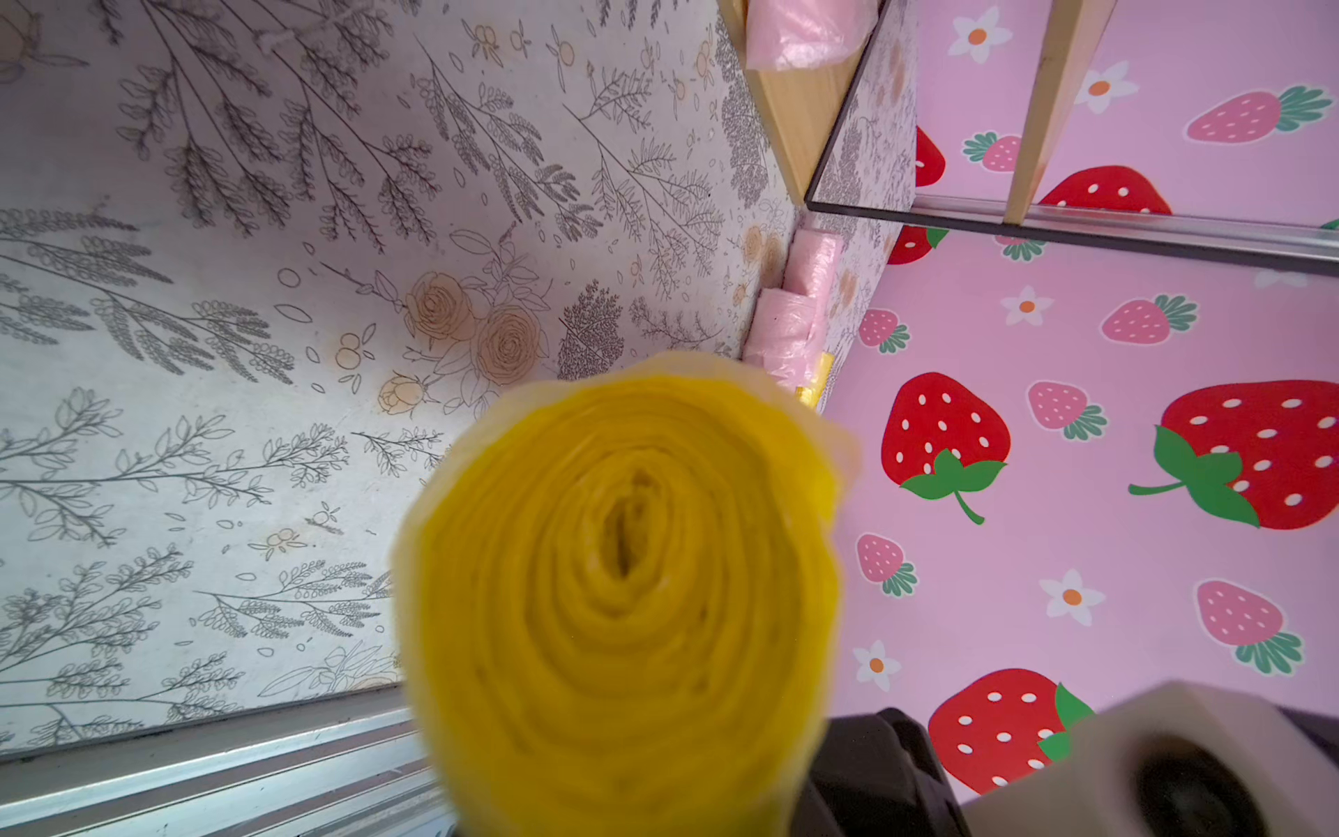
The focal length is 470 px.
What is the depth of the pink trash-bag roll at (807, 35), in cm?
27.0
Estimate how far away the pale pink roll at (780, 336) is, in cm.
40.6
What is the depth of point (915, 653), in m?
0.648
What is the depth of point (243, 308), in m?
0.150
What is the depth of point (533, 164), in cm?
21.2
